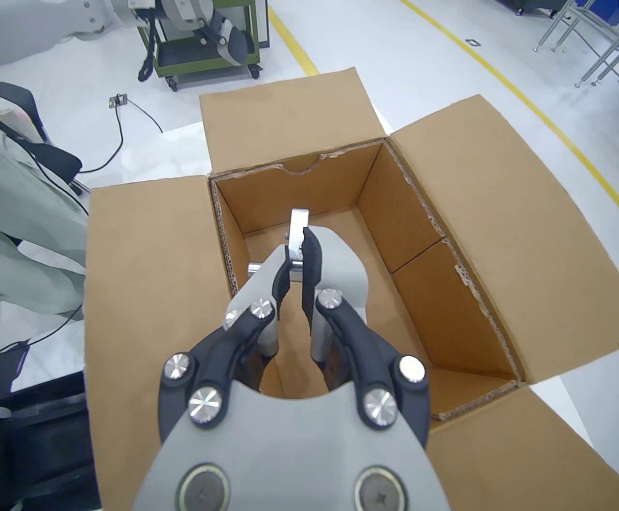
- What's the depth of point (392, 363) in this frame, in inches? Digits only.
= 2.8
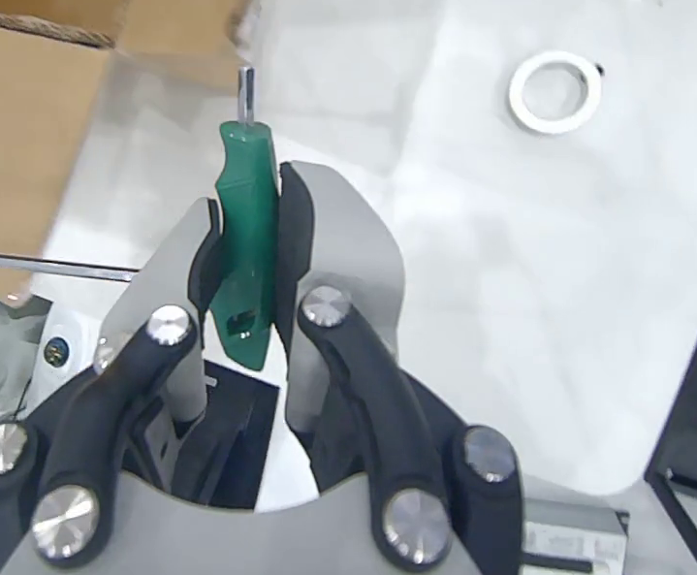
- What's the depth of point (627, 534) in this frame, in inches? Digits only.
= 39.1
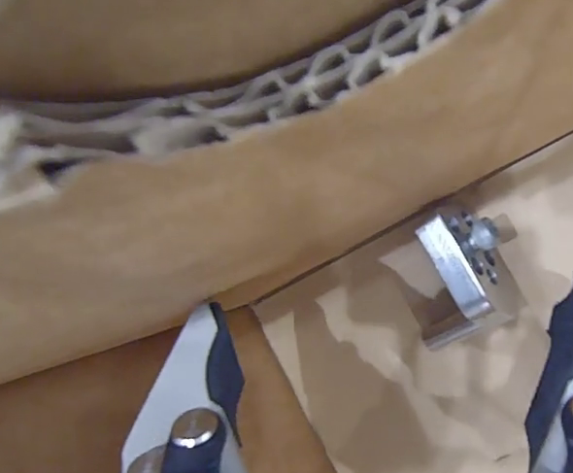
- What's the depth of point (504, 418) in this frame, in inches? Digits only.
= 6.0
